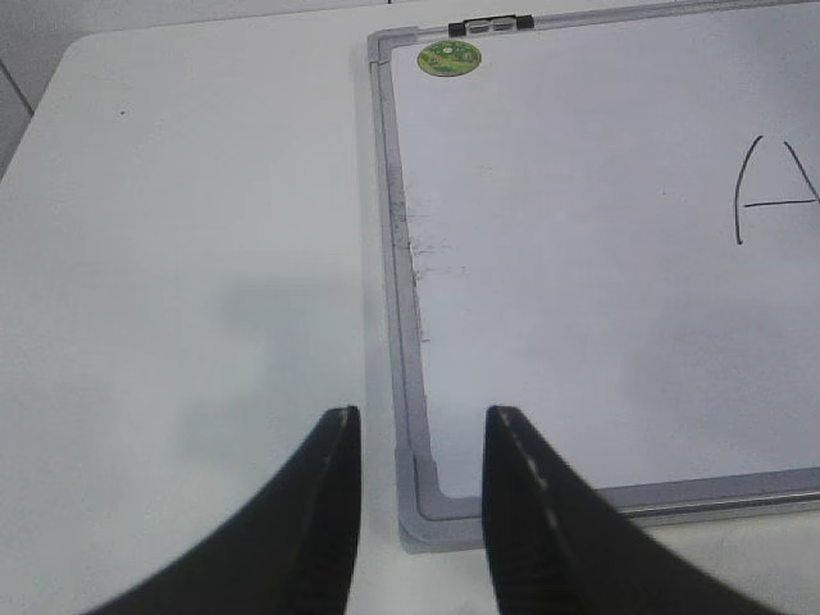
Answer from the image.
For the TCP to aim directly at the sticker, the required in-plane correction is 2.5 centimeters to the right and 6.4 centimeters up.
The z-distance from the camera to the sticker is 51.1 centimeters.
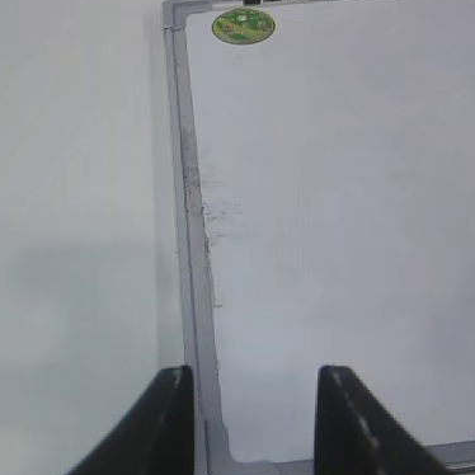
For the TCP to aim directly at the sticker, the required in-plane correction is 0.5 centimeters to the left and 6.1 centimeters up.
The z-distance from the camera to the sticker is 51.2 centimeters.
